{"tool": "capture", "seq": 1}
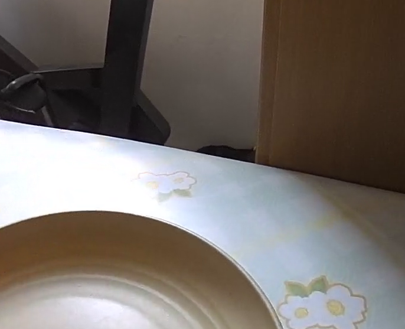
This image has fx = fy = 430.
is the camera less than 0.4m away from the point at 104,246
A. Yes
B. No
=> A
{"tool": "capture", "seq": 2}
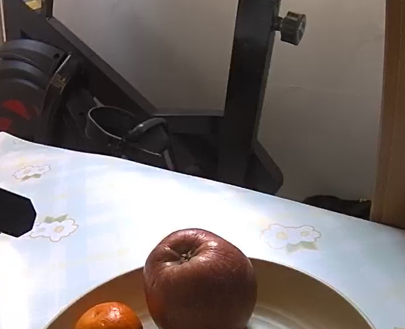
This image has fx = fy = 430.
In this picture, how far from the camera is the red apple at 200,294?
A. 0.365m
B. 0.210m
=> B
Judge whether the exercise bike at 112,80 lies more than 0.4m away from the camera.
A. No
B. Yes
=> B
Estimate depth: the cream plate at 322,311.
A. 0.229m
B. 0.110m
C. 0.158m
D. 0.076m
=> A
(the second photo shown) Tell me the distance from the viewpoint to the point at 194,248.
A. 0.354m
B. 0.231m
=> B
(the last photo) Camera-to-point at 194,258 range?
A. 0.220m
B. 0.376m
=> A
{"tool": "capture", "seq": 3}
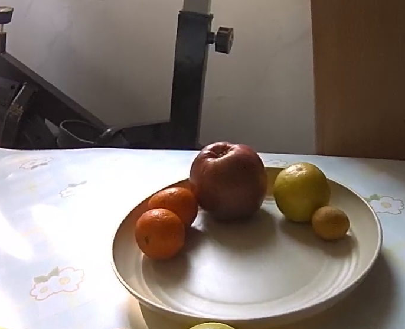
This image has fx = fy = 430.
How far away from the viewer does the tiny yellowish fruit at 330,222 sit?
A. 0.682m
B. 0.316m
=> B
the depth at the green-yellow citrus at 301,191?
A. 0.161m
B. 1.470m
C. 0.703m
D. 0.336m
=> D
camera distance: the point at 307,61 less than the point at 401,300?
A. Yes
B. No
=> B
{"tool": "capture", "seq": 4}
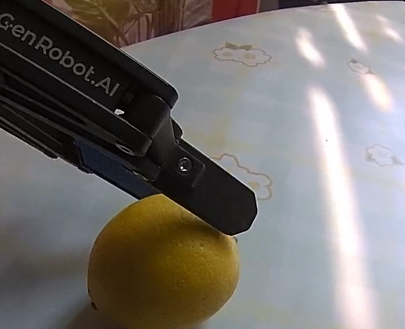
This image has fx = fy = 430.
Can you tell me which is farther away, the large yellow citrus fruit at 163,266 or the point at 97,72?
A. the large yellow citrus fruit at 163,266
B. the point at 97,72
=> A
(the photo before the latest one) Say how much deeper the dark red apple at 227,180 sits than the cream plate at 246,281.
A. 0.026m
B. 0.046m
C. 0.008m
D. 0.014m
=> B
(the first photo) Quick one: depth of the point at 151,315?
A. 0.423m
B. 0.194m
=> B
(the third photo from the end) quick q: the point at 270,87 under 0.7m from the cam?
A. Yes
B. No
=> B
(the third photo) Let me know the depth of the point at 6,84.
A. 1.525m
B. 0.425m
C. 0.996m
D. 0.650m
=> C
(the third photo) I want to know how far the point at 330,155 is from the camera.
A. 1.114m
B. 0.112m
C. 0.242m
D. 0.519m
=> D
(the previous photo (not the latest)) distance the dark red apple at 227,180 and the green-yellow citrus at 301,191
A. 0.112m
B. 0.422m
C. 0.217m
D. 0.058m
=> D
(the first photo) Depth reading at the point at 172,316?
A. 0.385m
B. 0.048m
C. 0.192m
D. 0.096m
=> C
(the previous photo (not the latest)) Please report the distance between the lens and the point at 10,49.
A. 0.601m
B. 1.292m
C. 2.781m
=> B
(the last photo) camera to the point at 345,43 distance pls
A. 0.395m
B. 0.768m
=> A
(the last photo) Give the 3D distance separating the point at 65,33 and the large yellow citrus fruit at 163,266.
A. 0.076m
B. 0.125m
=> A
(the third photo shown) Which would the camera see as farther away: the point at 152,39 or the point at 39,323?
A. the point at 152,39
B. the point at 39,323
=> A
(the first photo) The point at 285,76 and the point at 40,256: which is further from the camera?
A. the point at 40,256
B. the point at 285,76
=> B
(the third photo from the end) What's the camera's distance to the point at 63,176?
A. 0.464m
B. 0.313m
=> A
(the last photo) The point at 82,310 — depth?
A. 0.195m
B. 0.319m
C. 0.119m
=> A
